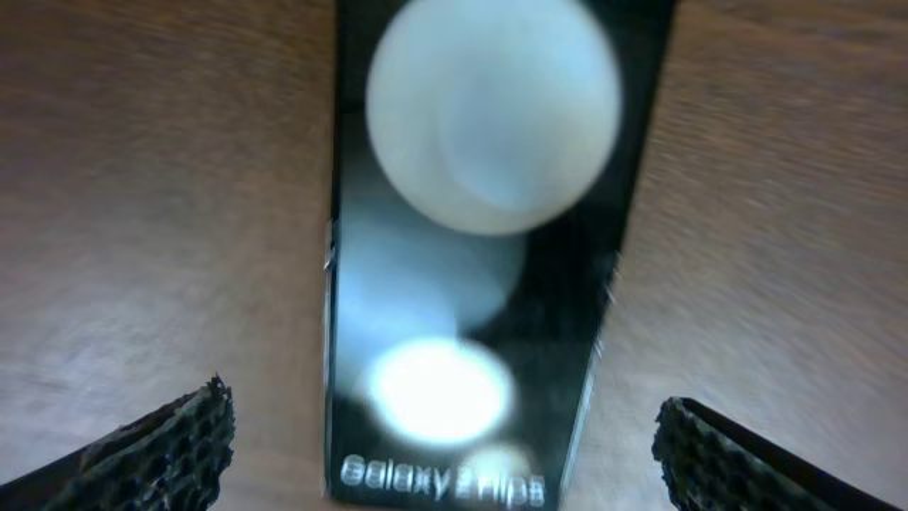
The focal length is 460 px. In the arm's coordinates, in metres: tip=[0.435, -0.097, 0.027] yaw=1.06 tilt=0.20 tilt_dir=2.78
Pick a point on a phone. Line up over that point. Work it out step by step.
Phone: pixel (464, 312)
Spot straight below the gripper: (455, 348)
Offset right in the image ≈ 0.003 m
Offset up in the image ≈ 0.011 m
Image right, in the arm's axes = (cos(yaw), sin(yaw)) = (cos(1.06), sin(1.06)) = (0.489, 0.872)
Image up, in the arm's axes = (-sin(yaw), cos(yaw)) = (-0.872, 0.489)
Move = offset right * image right + offset up * image up = 0.003 * (0.489, 0.872) + 0.011 * (-0.872, 0.489) = (-0.008, 0.008) m
Target = tip + move = (0.435, -0.097) + (-0.008, 0.008) = (0.427, -0.089) m
Distance to move = sqrt((-0.008)^2 + 0.008^2) = 0.011 m
Lined up to begin with (within 0.02 m)? 0.011 < 0.02, so yes
